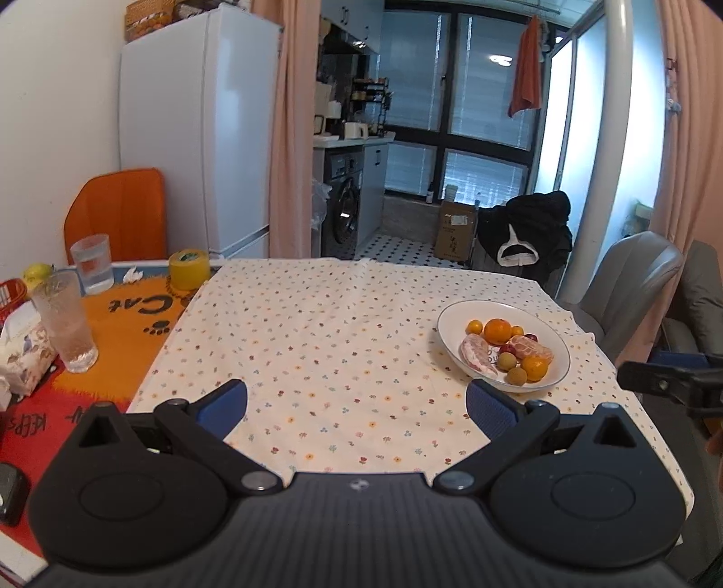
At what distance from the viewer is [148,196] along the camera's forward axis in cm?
92.4

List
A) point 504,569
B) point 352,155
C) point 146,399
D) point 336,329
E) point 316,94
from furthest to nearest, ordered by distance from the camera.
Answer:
1. point 352,155
2. point 316,94
3. point 336,329
4. point 146,399
5. point 504,569

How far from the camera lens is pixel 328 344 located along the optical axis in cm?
46.0

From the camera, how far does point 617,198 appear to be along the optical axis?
1.06m

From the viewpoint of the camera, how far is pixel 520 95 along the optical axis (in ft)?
5.50

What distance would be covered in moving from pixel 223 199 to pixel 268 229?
1.122 ft

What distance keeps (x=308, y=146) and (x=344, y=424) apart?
1262 millimetres

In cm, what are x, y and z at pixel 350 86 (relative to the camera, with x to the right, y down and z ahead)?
(-7.0, -189.3, 251.5)

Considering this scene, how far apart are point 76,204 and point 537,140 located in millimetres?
3034

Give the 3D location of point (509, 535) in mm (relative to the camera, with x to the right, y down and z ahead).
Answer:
(25, 39, 42)

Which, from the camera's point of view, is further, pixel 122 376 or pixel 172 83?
pixel 172 83

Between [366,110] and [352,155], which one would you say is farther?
[366,110]

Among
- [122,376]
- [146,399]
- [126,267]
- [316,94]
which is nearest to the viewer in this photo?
[146,399]

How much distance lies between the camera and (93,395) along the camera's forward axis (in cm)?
31.5

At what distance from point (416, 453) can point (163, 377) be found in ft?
1.01

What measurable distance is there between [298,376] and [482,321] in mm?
299

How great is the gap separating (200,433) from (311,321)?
16.85 inches

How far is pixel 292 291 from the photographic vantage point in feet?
1.89

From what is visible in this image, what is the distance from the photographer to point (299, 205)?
1.40 m

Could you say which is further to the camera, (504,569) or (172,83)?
(172,83)

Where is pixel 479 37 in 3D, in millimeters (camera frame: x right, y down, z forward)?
(1033, -2253, 2065)

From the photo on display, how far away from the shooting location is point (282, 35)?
3.238ft

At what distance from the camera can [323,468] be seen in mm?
291
